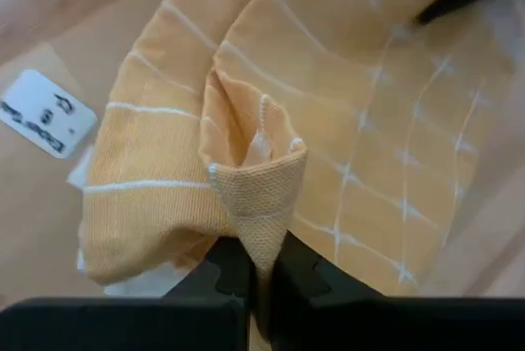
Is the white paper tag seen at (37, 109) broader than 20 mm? Yes.
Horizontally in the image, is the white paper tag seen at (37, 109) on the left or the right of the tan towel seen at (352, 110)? Left.
